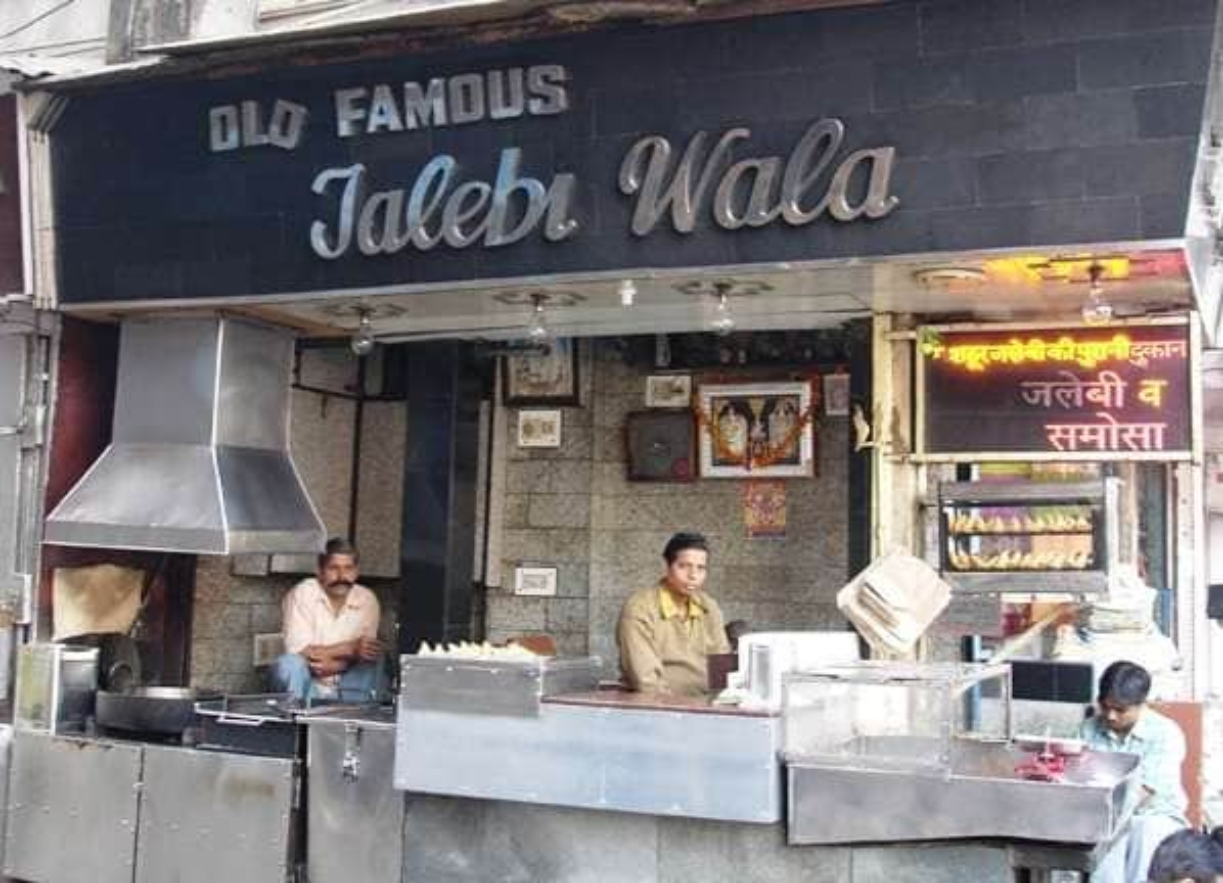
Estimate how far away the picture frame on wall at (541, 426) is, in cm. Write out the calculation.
Edges: (516, 429), (562, 429)
Physical size: about 32.9 cm
Size in pixels = 562 - 516 = 46 px
Focal length: about 1370 px
Distance from the camera = focal length * physical size / size in pixels = 1370 * 32.9 / 46 = 979.8 cm
